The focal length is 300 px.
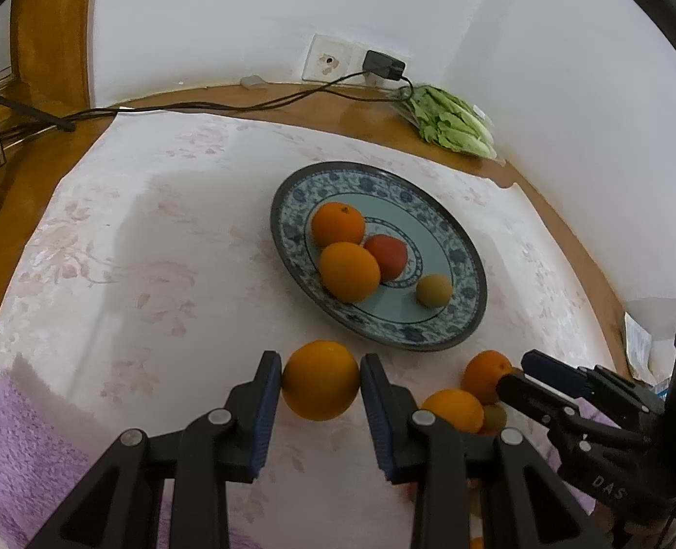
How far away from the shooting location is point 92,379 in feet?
0.340

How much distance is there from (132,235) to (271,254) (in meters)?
0.096

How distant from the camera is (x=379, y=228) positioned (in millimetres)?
237

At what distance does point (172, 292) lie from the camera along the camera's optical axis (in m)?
0.149

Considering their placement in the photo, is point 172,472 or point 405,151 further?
point 405,151

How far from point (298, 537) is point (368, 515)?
37mm

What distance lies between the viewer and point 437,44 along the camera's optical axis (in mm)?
508

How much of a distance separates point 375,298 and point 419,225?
10.3 centimetres

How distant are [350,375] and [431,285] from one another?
10.3 centimetres

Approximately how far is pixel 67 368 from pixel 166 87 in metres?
0.370

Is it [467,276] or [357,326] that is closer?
[357,326]

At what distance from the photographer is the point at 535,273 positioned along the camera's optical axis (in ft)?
0.996

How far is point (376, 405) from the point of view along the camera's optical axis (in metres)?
0.089

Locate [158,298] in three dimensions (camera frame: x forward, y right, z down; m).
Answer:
(0.143, -0.099, 0.013)

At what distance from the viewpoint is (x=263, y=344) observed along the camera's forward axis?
15.2 cm

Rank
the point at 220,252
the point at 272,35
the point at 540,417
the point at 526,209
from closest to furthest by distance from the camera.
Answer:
the point at 540,417, the point at 220,252, the point at 272,35, the point at 526,209

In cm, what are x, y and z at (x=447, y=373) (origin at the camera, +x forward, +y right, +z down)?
(18.2, 7.4, 6.5)

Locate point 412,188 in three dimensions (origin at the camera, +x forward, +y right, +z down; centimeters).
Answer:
(27.0, 7.1, -8.2)

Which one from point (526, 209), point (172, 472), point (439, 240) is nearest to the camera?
point (172, 472)

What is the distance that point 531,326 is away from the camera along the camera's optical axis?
0.808ft

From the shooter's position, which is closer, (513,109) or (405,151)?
(405,151)

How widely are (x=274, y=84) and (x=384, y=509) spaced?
1.704ft

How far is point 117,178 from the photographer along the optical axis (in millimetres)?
181
